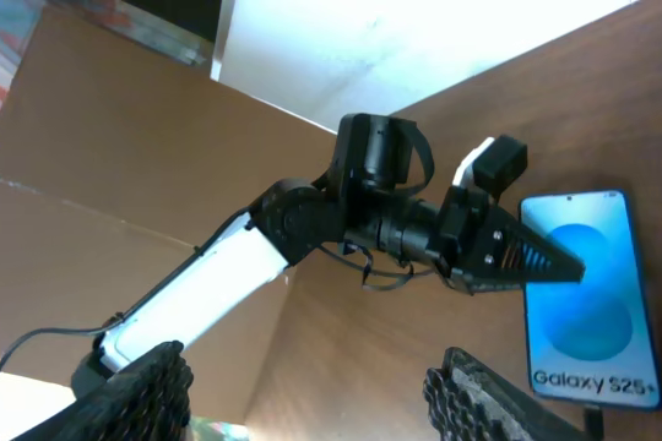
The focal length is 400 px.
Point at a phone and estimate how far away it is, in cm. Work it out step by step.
Position in the image: (587, 294)
Endpoints: (582, 193), (596, 403)
Apparent size = √((596 - 582)² + (403 - 193)²) = 210 px
Real size ≈ 16.6 cm
Depth = focal length · real size / apparent size = 400 · 16.6 / 210 = 31.6 cm
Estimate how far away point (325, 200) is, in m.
0.35
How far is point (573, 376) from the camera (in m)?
0.29
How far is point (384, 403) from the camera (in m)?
0.52
